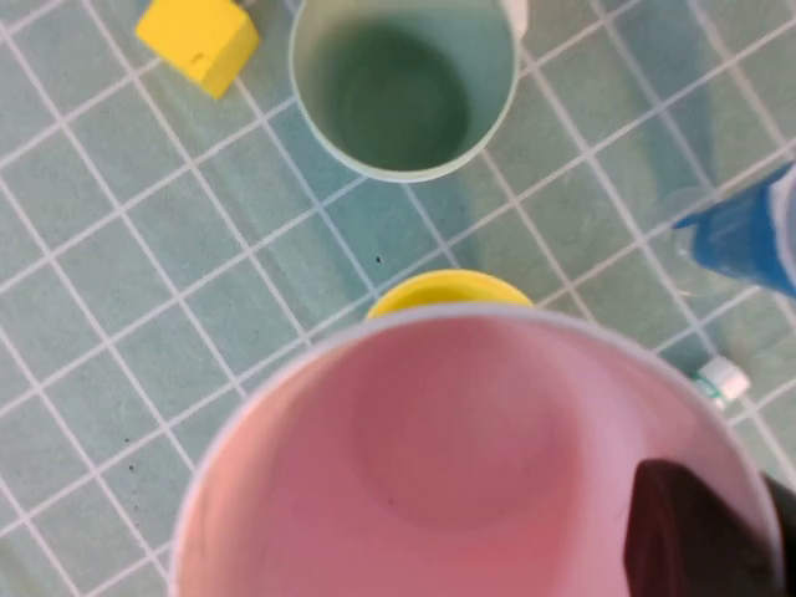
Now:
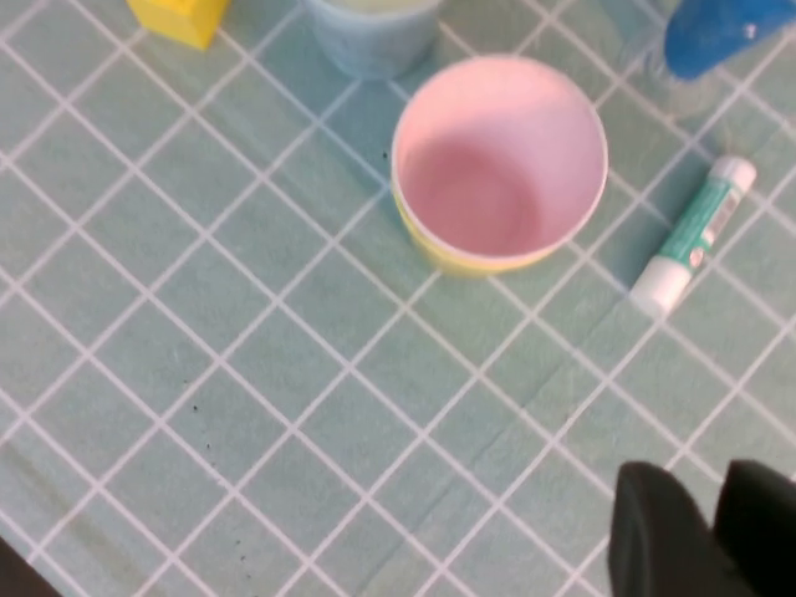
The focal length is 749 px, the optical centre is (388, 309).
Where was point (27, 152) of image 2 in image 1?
[15, 164]
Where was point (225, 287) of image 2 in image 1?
[186, 356]
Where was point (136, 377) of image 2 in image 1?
[80, 422]
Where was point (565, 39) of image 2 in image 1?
[600, 180]
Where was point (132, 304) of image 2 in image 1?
[91, 349]
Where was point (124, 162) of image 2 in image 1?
[112, 201]
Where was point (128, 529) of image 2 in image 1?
[46, 562]
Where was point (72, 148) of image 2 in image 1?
[61, 174]
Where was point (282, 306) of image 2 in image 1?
[239, 389]
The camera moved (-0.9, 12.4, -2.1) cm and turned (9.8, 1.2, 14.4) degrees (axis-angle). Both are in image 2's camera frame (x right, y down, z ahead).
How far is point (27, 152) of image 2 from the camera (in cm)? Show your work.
In image 1: (15, 164)
Lens distortion: small
Without the rotation = (15, 164) rotated by (-9.8, -1.2, -14.4) degrees = (-10, 391)
Disparity in y = 391 - 152 = 239 px
Pixels from centre = 391 - 309 = 82 px
Depth = (focal length * move down - pixels from centre * move ahead) / disparity = (749 * 12.4 - 82 * (-2.1)) / 239 = (9287.6 - (-172.2)) / 239 = 9459.8 / 239 = 39.6 cm
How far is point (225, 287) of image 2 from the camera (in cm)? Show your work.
In image 1: (186, 356)
Lens distortion: small
Without the rotation = (186, 356) rotated by (-9.8, -1.2, -14.4) degrees = (198, 540)
Disparity in y = 540 - 287 = 253 px
Pixels from centre = 540 - 309 = 231 px
Depth = (focal length * move down - pixels from centre * move ahead) / disparity = (749 * 12.4 - 231 * (-2.1)) / 253 = (9287.6 - (-485.1)) / 253 = 9772.7 / 253 = 38.6 cm
